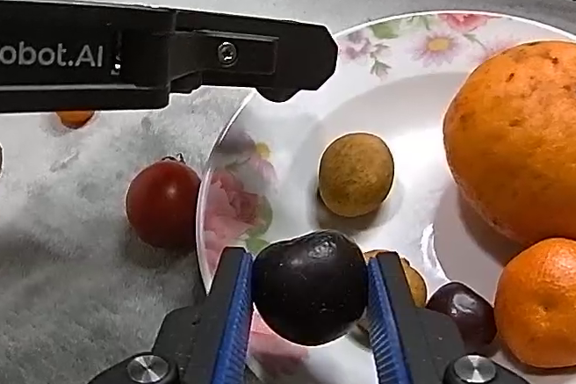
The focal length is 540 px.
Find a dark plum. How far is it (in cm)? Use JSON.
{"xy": [311, 288], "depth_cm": 11.3}
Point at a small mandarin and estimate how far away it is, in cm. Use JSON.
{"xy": [557, 303], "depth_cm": 12.6}
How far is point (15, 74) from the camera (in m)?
0.07
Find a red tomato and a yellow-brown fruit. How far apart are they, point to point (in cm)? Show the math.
Red tomato: pixel (163, 203), depth ≈ 18.9 cm
Yellow-brown fruit: pixel (356, 176), depth ≈ 18.3 cm
Difference in the image plane ≈ 6.9 cm
Depth difference = 18.9 - 18.3 = 0.6 cm
Distance = sqrt(difference in the image plane^2 + depth difference^2) = sqrt(6.9^2 + 0.6^2) = 6.9 cm
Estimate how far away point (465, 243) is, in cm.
18.2
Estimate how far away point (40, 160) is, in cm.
24.4
